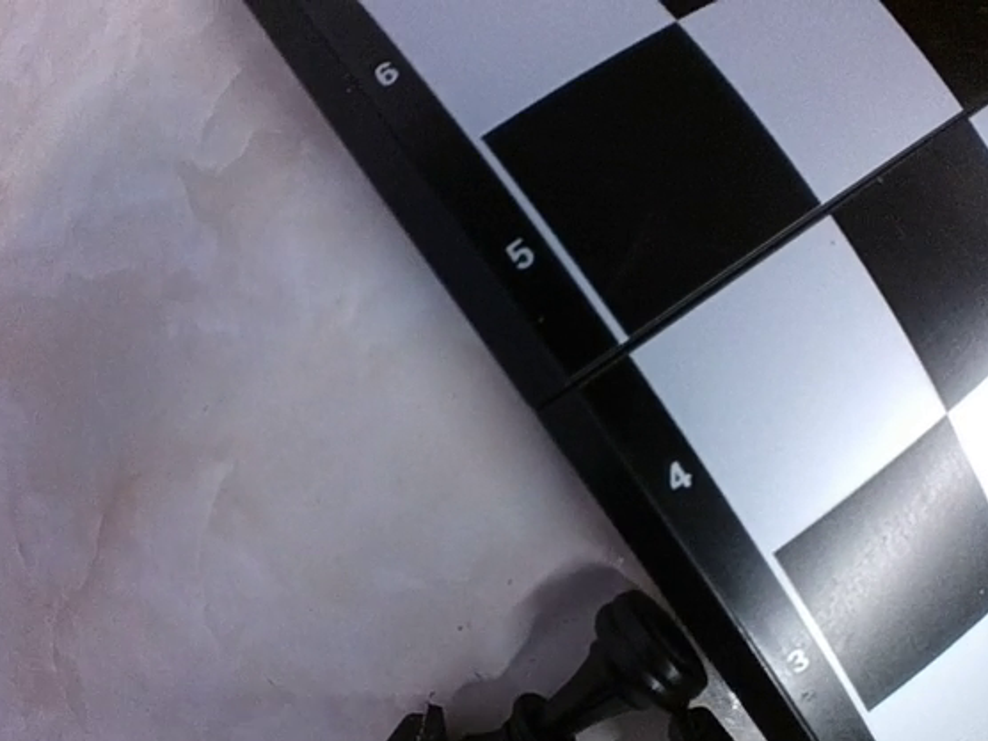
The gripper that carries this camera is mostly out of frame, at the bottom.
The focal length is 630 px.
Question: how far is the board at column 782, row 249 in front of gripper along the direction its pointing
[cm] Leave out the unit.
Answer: 1.4

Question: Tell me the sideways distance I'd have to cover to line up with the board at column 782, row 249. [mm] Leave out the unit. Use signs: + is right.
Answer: +28

